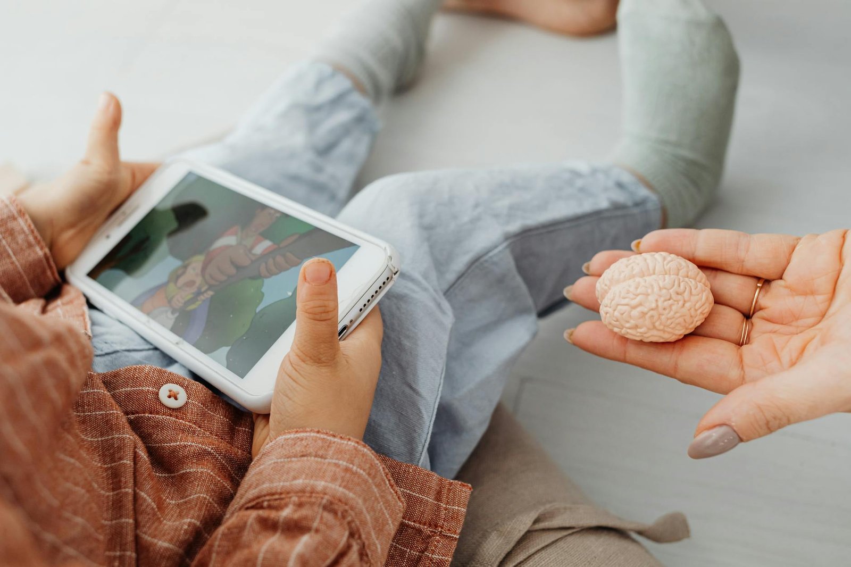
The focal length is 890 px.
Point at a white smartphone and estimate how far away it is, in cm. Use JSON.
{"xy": [224, 272], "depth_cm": 43.4}
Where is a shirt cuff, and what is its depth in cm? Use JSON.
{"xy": [328, 480], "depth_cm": 34.0}
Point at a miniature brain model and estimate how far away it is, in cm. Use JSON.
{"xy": [653, 297], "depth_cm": 40.5}
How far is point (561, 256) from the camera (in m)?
0.496
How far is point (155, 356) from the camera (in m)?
0.426
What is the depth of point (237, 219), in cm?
45.3
